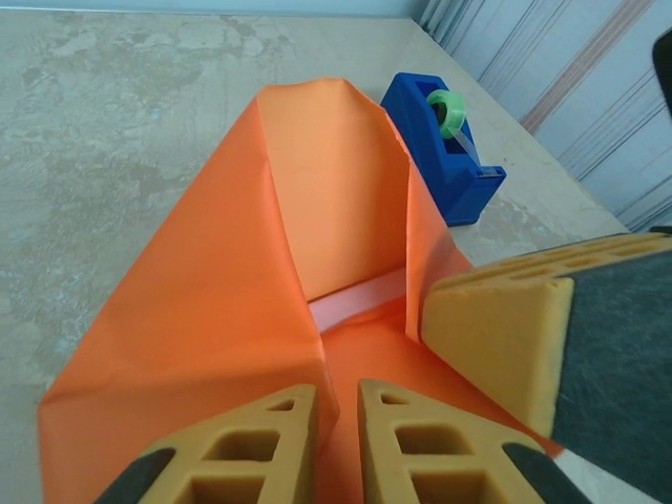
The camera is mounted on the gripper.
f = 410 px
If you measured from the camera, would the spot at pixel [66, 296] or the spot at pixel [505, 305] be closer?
the spot at pixel [505, 305]

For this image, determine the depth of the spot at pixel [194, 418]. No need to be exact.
approximately 89 millimeters

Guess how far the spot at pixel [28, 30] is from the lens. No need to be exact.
approximately 360 millimeters

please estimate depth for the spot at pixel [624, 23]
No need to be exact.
approximately 529 millimeters

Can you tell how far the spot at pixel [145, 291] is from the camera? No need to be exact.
approximately 91 millimeters

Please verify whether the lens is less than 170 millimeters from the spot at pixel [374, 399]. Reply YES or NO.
YES

